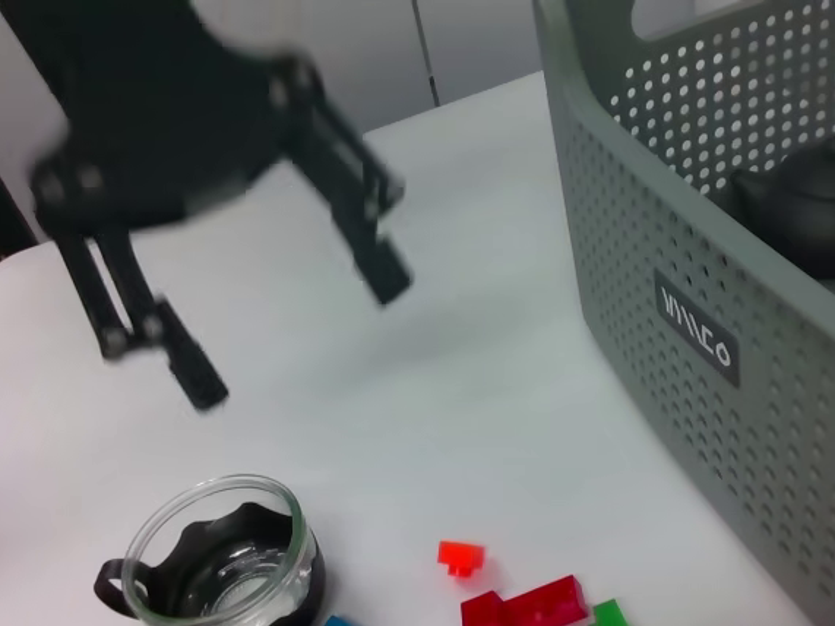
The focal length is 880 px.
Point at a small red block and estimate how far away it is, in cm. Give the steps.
Pixel: (464, 559)
Endpoints: (439, 557), (483, 563)
Apparent size = sqrt((483 - 439)^2 + (563 - 557)^2) = 44 px
True size ≈ 1.9 cm
Distance = focal length * true size / apparent size = 880 * 1.9 / 44 = 38.0 cm
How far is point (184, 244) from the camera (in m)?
0.640
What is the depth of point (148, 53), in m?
0.316
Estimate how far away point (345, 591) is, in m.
0.390
